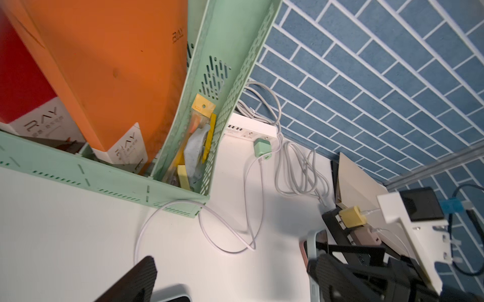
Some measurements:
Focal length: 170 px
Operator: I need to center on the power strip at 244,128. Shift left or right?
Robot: right
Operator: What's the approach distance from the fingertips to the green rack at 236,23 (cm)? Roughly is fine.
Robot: 31
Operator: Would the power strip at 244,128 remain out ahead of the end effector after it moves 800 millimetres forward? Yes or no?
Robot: no
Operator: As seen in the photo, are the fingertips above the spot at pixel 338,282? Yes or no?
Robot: yes
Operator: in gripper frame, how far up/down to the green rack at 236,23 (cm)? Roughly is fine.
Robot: 16 up
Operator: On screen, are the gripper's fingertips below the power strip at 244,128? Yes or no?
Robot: yes
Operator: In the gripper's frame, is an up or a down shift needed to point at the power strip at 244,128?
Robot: down
